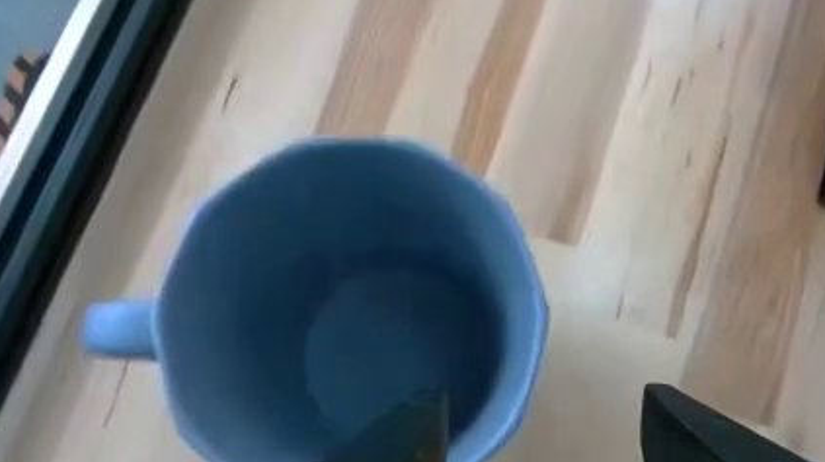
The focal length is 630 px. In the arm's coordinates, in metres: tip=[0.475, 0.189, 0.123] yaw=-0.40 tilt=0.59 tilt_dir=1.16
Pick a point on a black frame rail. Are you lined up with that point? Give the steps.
Black frame rail: at (43, 240)
Spot straight below the gripper: (523, 439)
Error right in the image ≈ -0.173 m
Error up in the image ≈ 0.070 m
Image right, in the arm's axes = (cos(yaw), sin(yaw)) = (cos(-0.40), sin(-0.40)) = (0.921, -0.389)
Image up, in the arm's axes = (-sin(yaw), cos(yaw)) = (0.389, 0.921)
Move = error right × image right + error up × image up = -0.173 × (0.921, -0.389) + 0.070 × (0.389, 0.921) = (-0.132, 0.132) m
Goal = tip + move = (0.475, 0.189) + (-0.132, 0.132) = (0.343, 0.321) m
Distance to move = √((-0.132)² + 0.132²) = 0.187 m
Lined up (within 0.02 m)? 0.187 ≥ 0.02, so no
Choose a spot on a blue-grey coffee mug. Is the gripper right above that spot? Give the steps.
Blue-grey coffee mug: at (346, 318)
Spot straight below the gripper: (523, 439)
Error right in the image ≈ -0.054 m
Error up in the image ≈ 0.033 m
Image right, in the arm's axes = (cos(yaw), sin(yaw)) = (cos(-0.40), sin(-0.40)) = (0.921, -0.389)
Image up, in the arm's axes = (-sin(yaw), cos(yaw)) = (0.389, 0.921)
Move = error right × image right + error up × image up = -0.054 × (0.921, -0.389) + 0.033 × (0.389, 0.921) = (-0.037, 0.051) m
Goal = tip + move = (0.475, 0.189) + (-0.037, 0.051) = (0.438, 0.240) m
Distance to move = √((-0.037)² + 0.051²) = 0.063 m
Lined up (within 0.02 m)? 0.063 ≥ 0.02, so no
